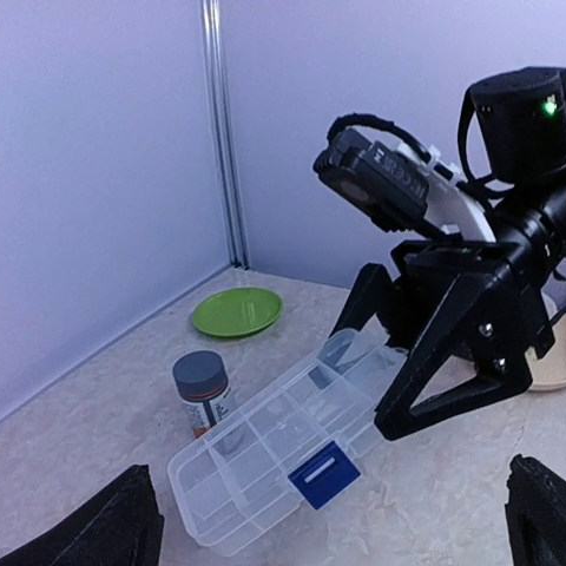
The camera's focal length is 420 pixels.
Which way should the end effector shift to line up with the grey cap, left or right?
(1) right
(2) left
(2)

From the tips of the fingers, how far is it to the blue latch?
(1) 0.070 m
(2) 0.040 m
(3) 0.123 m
(1)

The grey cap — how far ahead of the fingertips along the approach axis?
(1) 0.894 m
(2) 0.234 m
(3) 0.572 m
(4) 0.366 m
(2)

